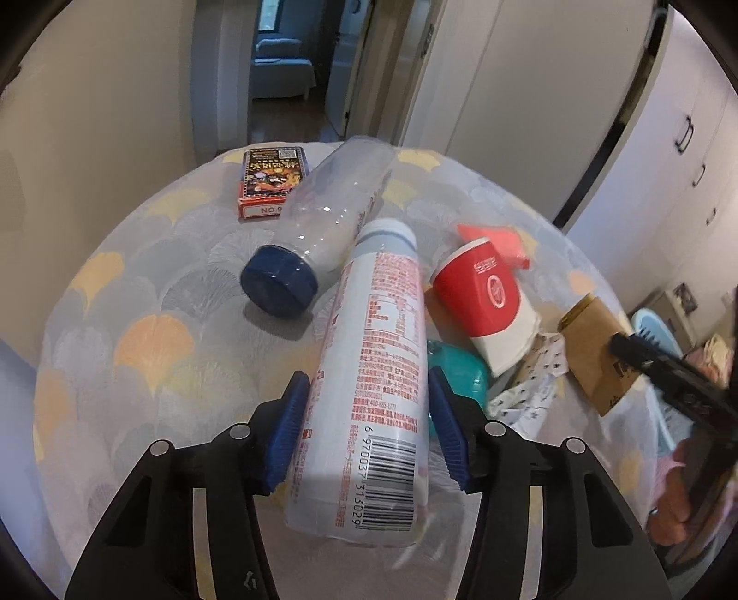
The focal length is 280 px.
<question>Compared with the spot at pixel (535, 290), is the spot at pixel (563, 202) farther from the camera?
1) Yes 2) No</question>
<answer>1</answer>
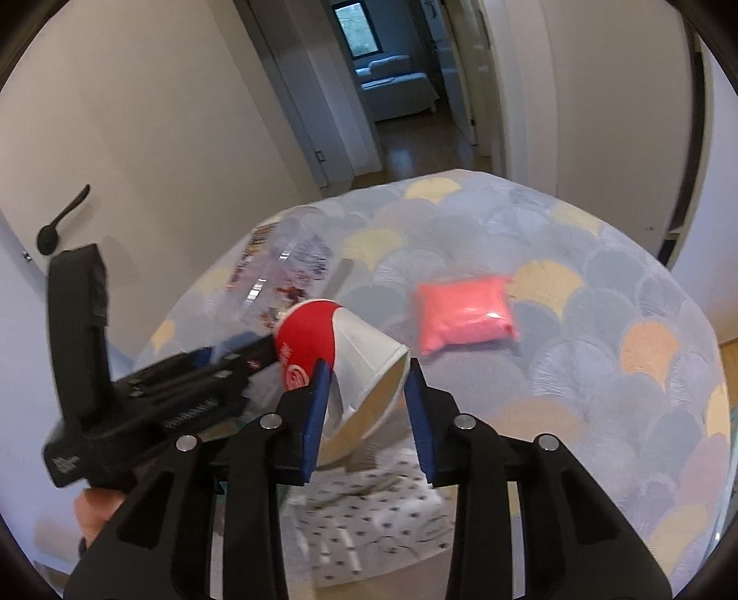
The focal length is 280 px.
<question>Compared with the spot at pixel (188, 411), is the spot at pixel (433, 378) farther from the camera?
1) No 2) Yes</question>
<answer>2</answer>
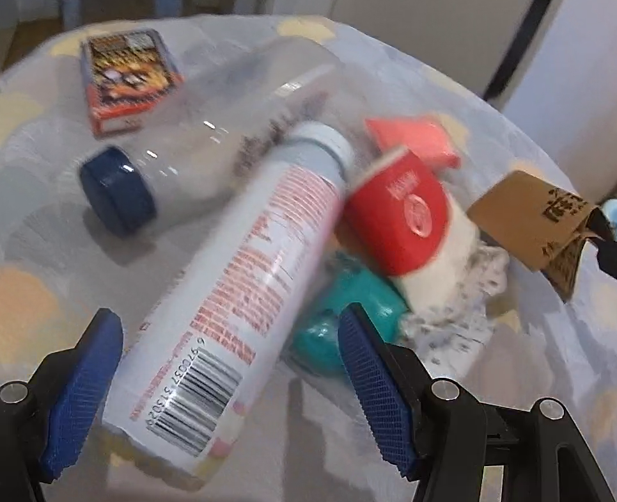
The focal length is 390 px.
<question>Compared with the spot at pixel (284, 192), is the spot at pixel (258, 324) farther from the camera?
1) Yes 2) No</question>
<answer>2</answer>
